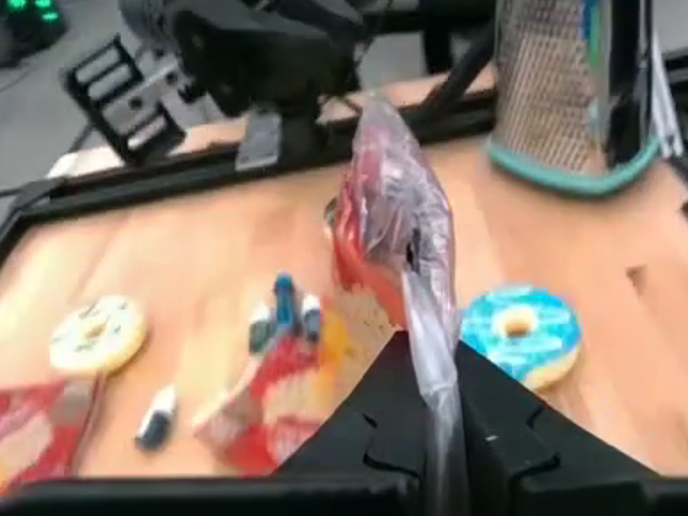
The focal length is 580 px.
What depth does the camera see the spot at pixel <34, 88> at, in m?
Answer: Close to 3.66 meters.
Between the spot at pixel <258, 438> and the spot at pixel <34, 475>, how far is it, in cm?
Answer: That's roughly 17 centimeters.
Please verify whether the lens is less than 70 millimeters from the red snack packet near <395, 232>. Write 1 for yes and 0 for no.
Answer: 0
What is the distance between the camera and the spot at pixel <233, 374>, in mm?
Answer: Somewhere near 465 millimeters.
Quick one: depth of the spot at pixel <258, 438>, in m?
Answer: It's about 0.40 meters away.
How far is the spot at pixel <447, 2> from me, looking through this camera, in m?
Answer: Approximately 0.76 meters.
